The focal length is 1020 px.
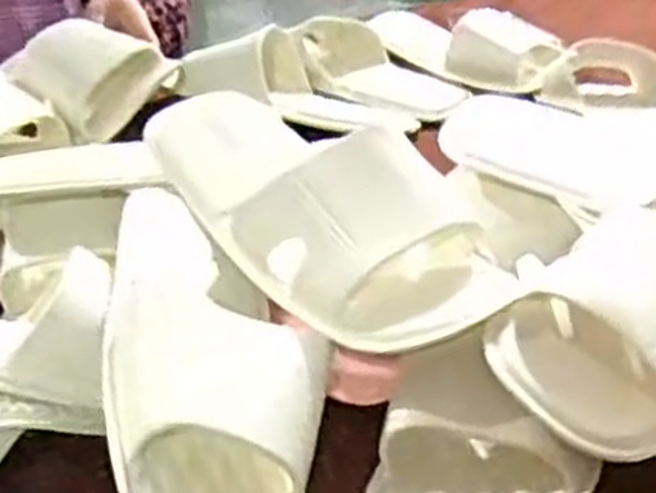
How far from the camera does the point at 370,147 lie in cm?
56.6

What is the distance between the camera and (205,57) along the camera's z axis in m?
0.906

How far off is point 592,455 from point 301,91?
1.790 ft

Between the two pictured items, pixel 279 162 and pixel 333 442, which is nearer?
pixel 333 442

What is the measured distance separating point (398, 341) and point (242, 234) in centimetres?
10.9

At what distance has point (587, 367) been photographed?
0.521 meters

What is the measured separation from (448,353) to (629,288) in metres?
0.105

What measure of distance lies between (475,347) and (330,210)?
0.350ft

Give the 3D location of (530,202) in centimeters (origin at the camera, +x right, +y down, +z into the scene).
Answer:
(12.7, -2.7, 63.8)

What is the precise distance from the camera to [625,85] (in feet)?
3.035

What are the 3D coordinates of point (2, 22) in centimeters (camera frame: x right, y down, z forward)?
(-33.6, -23.1, 108.5)

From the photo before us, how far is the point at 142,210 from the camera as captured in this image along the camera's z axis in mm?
609

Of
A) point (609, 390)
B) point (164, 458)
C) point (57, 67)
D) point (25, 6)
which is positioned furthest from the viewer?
point (25, 6)

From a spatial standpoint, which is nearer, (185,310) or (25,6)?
(185,310)

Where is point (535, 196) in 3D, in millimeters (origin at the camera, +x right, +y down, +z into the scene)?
(130, -32, 641)

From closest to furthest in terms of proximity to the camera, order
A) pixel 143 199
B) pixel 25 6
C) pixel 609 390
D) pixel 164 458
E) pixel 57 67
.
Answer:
pixel 164 458 → pixel 609 390 → pixel 143 199 → pixel 57 67 → pixel 25 6

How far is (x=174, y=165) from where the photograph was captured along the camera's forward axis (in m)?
0.642

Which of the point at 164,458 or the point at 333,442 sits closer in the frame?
the point at 164,458

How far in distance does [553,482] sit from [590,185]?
20.6 cm

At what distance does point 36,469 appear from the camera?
541 millimetres

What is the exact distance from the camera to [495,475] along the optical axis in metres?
0.507

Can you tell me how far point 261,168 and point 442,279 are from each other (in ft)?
0.494

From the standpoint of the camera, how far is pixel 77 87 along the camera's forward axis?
0.873m
